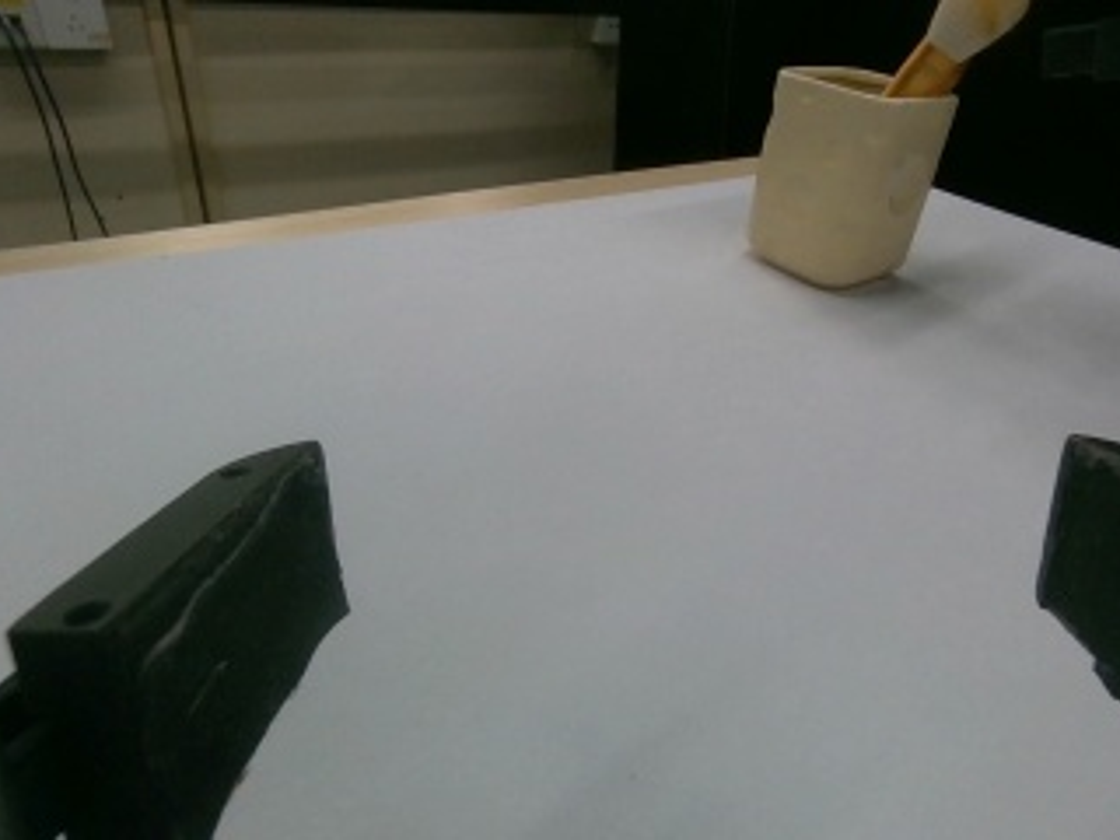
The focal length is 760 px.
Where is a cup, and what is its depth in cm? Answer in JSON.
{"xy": [852, 148], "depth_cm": 40.0}
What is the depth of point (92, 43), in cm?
115.5
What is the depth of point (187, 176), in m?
1.35
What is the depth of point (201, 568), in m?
0.07
